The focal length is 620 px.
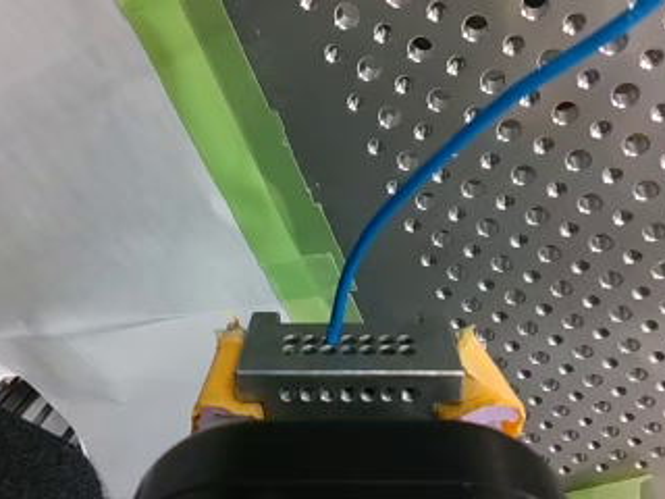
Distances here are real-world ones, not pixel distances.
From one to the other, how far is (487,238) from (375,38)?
96 millimetres

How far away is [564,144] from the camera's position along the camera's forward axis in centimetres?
23.4

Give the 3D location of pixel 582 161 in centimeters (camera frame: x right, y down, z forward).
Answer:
(9.5, -3.3, 23.8)

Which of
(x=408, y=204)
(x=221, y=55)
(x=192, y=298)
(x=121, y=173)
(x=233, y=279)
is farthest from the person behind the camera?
(x=192, y=298)

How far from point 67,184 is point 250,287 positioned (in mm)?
105

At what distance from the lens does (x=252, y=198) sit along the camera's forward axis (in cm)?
28.4

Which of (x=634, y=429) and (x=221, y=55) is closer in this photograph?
(x=221, y=55)

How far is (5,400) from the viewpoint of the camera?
0.502 m

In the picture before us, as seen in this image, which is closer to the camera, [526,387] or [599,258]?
[599,258]

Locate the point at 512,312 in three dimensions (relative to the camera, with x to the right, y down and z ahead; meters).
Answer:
(0.083, 0.029, 0.289)

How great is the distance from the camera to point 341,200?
0.273 meters

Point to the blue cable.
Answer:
(476, 125)

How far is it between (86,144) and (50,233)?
0.258 feet

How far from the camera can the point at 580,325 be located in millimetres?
285

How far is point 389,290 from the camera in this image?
29.9 cm

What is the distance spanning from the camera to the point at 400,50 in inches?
8.96

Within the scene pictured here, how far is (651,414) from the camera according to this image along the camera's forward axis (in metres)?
0.308

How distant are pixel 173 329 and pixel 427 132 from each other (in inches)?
7.92
